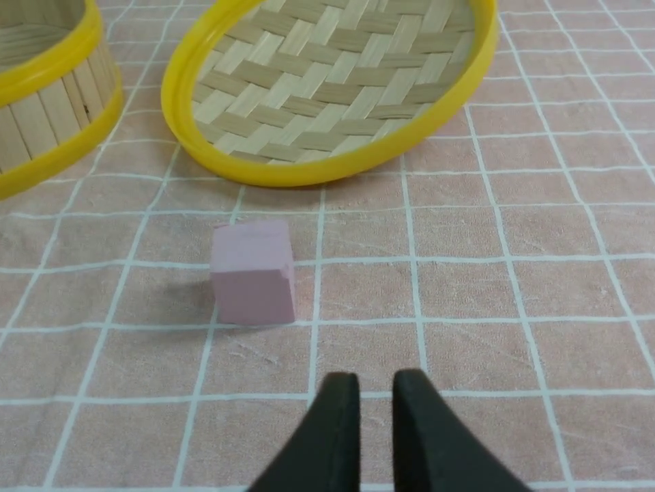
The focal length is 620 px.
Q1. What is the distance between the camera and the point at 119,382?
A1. Approximately 27.1 cm.

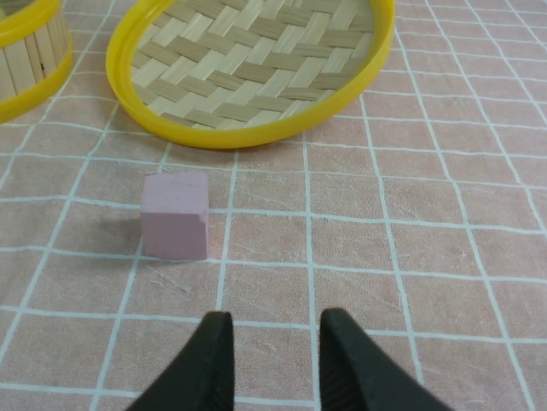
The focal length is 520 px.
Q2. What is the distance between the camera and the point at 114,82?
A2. Approximately 39.7 cm.

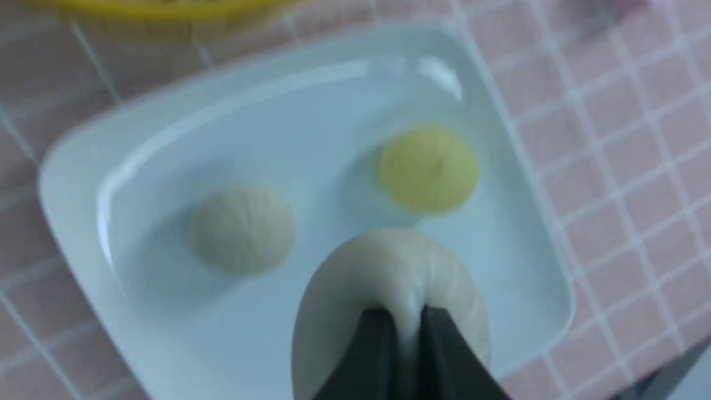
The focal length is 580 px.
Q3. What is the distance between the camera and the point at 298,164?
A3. Approximately 29.9 cm.

